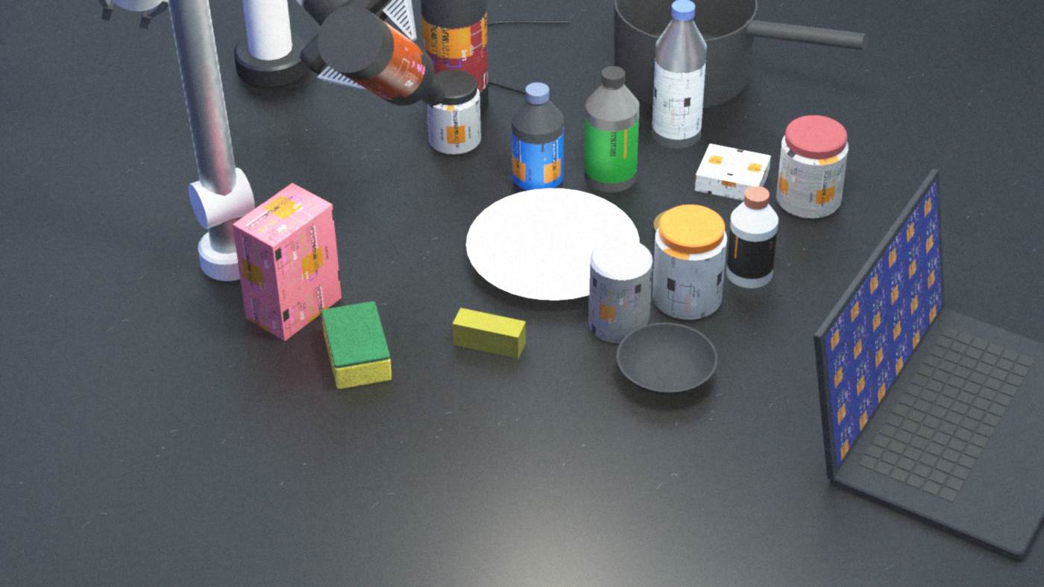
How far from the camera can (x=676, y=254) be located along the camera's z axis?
7.268 feet

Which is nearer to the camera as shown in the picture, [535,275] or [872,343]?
[872,343]

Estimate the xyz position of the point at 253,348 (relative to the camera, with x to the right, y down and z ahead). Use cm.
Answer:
(-32.4, 6.6, 225.2)

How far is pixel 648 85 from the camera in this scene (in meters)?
2.60

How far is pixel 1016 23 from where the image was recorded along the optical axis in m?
2.76

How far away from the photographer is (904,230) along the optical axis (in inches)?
82.81

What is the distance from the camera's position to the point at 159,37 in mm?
2755

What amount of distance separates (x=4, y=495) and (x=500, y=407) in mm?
566

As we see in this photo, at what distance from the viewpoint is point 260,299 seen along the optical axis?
7.362 ft

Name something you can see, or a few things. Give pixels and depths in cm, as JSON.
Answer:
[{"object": "bowl", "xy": [667, 358], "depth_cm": 222.6}, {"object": "jar", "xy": [456, 114], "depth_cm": 248.3}]

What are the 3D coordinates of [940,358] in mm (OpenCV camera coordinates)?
(496, 77, 2210)

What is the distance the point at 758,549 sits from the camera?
2.01 metres

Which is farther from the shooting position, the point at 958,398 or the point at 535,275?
the point at 535,275

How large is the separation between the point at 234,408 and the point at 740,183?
0.73m

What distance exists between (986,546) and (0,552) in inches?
41.83

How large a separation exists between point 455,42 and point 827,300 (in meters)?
0.61

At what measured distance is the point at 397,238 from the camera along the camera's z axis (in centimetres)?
240.5

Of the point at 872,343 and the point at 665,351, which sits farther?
the point at 665,351
